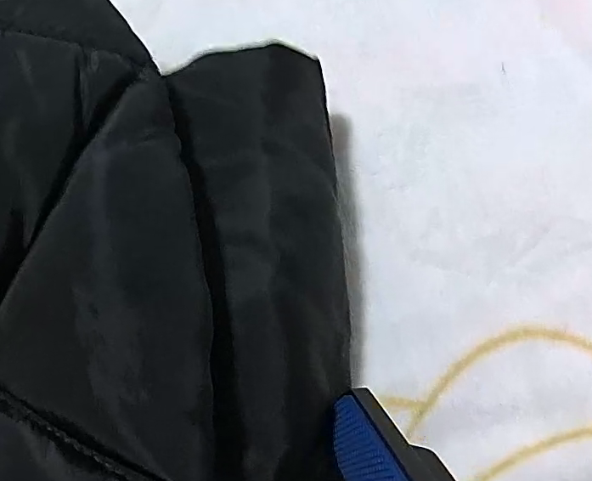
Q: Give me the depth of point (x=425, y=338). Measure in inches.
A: 6 inches
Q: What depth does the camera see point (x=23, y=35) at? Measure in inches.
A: 4 inches
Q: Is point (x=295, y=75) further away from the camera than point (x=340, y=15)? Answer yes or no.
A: No
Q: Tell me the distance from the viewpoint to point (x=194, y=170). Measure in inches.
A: 5 inches
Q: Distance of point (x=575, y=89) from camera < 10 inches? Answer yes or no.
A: Yes
